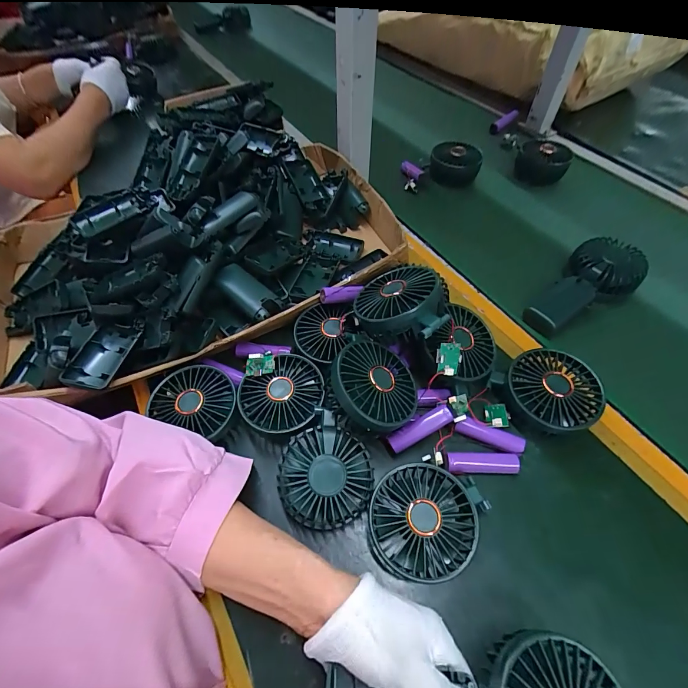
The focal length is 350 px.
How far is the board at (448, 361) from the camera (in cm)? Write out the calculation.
Endpoints: (448, 342), (448, 376)
Physical span ~ 3.2 cm
Span in the image = 376 - 342 = 34 px
Depth = focal length * physical span / span in the image = 350 * 3.2 / 34 = 32.9 cm
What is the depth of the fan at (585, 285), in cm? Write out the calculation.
Endpoints: (522, 320), (644, 253)
Physical span ~ 18.2 cm
Span in the image = sqrt((644 - 522)**2 + (320 - 253)**2) = 139 px
Depth = focal length * physical span / span in the image = 350 * 18.2 / 139 = 45.8 cm
